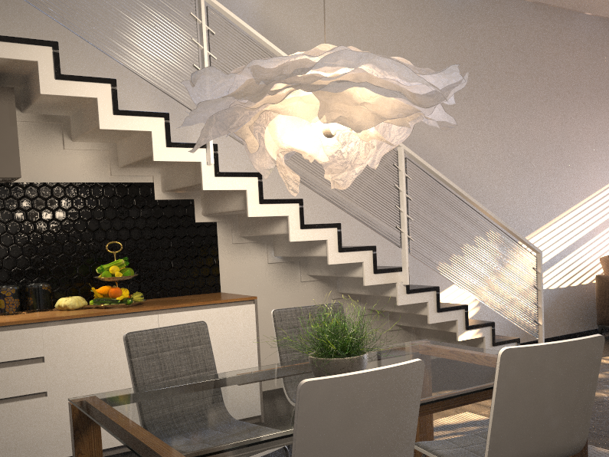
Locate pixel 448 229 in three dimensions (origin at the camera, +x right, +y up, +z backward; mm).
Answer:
(1094, -9, -5127)

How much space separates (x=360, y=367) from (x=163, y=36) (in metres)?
2.41

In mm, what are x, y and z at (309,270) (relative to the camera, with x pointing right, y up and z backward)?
(38, -341, -5512)

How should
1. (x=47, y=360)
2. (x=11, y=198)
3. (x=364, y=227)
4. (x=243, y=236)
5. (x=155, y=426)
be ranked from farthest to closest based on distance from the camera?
(x=364, y=227)
(x=243, y=236)
(x=11, y=198)
(x=47, y=360)
(x=155, y=426)

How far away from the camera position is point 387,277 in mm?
4880

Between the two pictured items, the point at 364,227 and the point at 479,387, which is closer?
the point at 479,387

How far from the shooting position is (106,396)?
102 inches

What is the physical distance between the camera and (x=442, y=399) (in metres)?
2.27

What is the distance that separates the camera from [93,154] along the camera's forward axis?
473 cm

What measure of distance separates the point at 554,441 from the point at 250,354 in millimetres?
2689

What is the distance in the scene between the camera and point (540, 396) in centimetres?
214

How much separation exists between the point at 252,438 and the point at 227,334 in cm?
261

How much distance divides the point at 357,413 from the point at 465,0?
560cm

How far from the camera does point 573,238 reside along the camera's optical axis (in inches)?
289

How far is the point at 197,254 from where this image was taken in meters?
5.07

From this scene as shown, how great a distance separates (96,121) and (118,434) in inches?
97.3

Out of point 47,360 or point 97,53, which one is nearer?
point 47,360

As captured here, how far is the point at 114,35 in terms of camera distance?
3.88 m

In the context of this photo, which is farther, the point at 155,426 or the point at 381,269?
the point at 381,269

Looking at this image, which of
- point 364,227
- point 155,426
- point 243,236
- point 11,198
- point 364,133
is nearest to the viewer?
point 155,426

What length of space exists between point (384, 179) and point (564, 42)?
3730 millimetres

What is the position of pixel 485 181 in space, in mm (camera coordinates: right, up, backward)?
(1780, 462, -6665)

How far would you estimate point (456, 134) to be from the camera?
6.48 m
